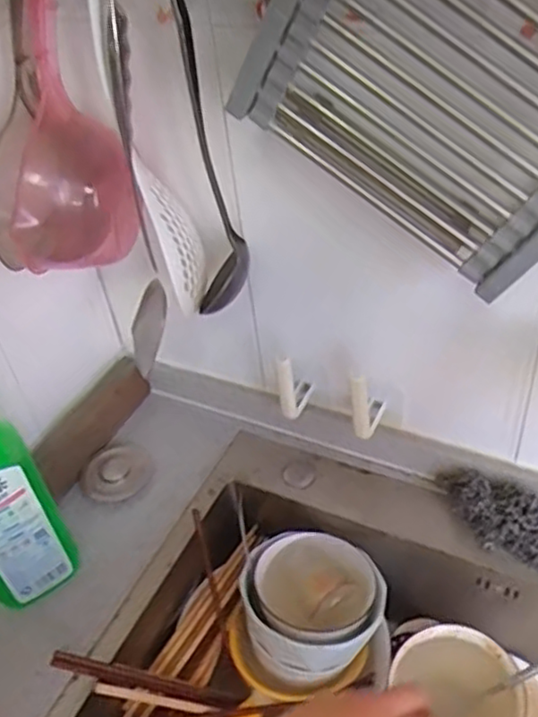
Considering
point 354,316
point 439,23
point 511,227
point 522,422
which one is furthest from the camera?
point 354,316

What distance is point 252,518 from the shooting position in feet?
2.708

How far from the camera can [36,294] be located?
0.710 meters

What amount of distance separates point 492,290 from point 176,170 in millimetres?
384

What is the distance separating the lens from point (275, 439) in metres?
0.822

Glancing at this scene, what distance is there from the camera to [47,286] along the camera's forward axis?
0.722 metres

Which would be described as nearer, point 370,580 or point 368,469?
point 370,580

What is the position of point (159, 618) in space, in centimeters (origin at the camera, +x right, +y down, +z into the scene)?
(-11.5, 27.5, 72.0)

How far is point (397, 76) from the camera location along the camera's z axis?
0.460 metres

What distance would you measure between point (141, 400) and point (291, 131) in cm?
47.3

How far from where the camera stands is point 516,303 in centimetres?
58.5

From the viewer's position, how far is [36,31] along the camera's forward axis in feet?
1.977

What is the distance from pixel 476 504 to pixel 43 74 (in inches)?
23.29

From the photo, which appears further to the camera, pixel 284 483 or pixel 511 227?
pixel 284 483

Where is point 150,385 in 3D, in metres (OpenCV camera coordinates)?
(-0.153, 0.035, 0.877)

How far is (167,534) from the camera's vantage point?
742 millimetres

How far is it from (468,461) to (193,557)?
317 millimetres

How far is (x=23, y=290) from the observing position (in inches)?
27.20

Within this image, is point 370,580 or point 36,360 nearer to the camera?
point 370,580

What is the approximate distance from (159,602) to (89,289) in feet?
1.158

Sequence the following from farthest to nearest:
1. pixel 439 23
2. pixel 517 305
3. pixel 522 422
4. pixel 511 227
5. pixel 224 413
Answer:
pixel 224 413 > pixel 522 422 > pixel 517 305 > pixel 511 227 > pixel 439 23

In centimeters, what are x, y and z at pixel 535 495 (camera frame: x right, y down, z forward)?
(26.8, 13.8, 68.3)

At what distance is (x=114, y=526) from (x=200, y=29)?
1.682 ft
